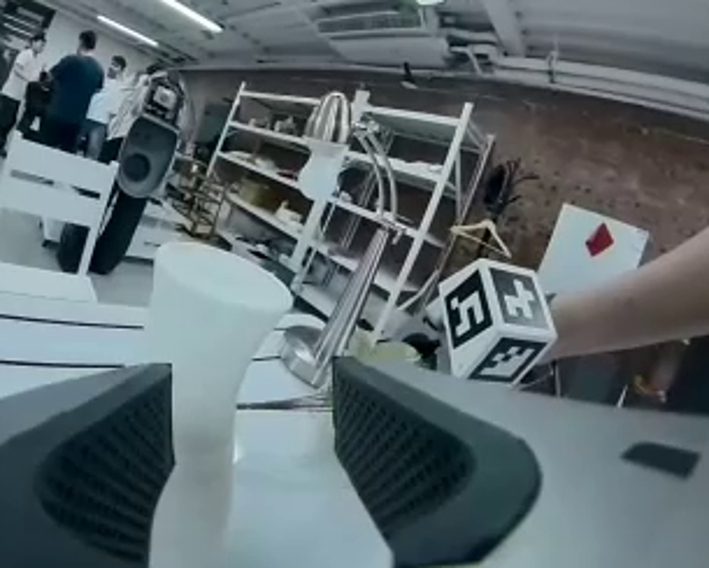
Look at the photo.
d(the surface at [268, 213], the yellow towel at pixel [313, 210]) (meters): no yellow towel in view
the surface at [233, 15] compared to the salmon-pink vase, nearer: salmon-pink vase not found
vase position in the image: [198, 373]
